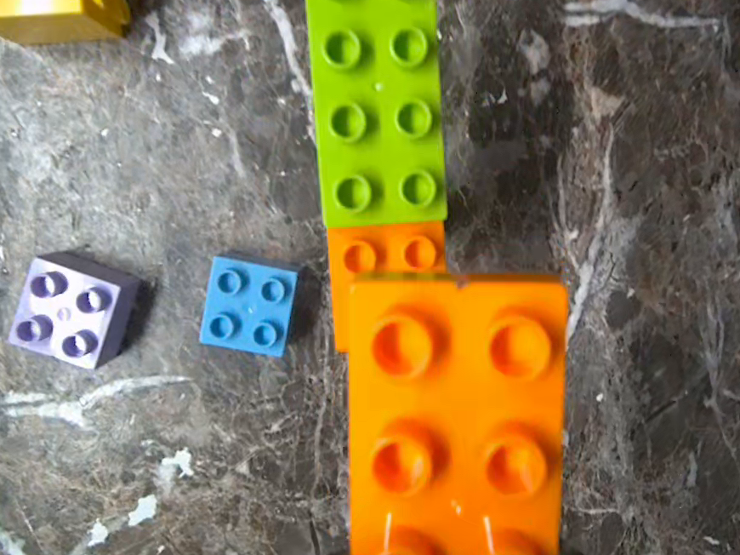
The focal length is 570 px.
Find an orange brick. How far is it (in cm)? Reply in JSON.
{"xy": [459, 343], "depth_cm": 8.2}
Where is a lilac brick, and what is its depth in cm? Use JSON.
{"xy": [79, 297], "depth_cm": 20.8}
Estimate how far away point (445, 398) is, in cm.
8.2
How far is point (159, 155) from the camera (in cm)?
22.8
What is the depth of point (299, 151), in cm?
23.5
